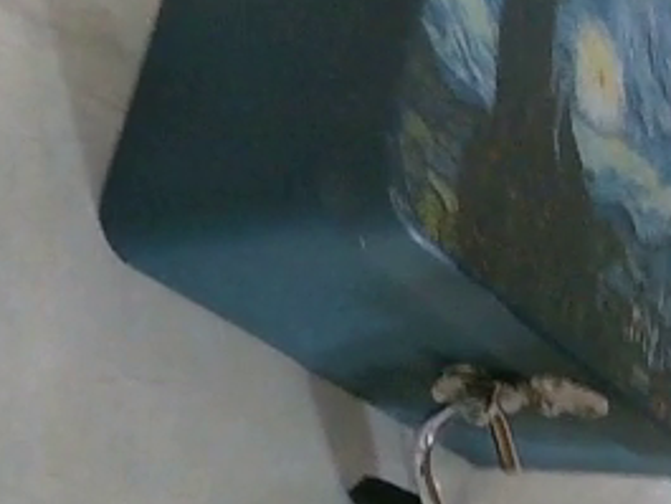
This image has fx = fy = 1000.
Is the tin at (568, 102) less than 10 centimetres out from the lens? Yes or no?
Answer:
No
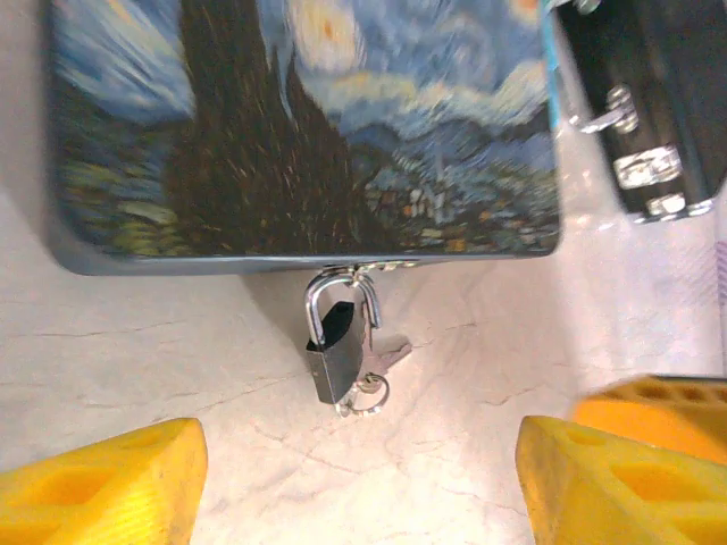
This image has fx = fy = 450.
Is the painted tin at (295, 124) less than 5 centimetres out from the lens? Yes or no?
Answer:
No
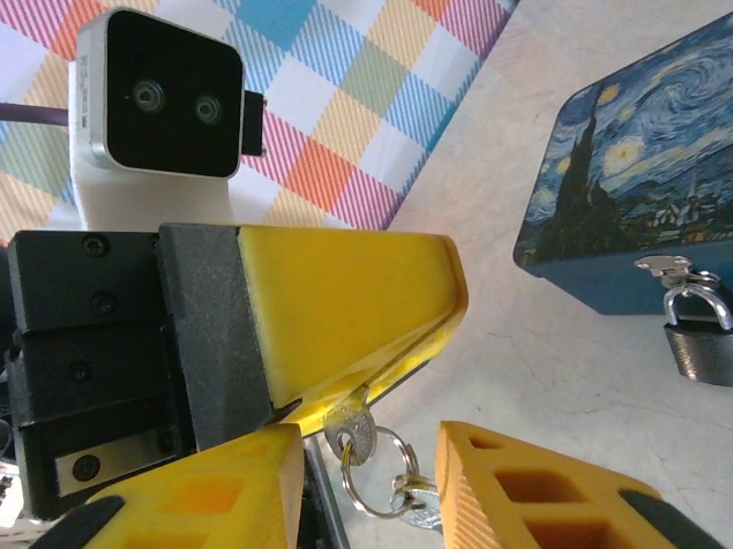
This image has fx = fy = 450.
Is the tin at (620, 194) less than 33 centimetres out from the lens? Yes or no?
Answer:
Yes
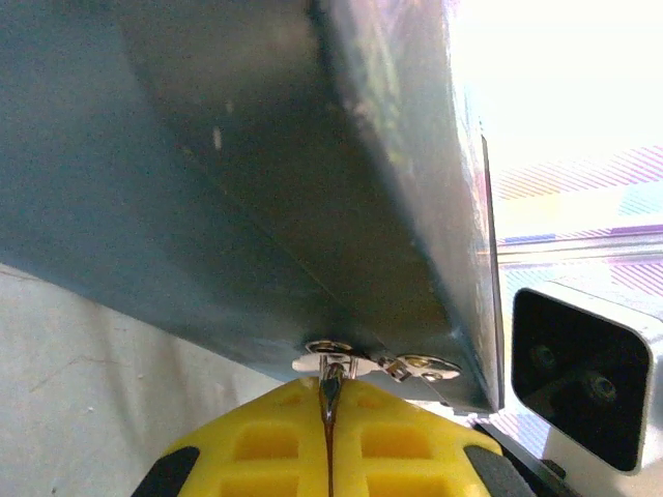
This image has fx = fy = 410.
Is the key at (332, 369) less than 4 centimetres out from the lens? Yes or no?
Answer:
No
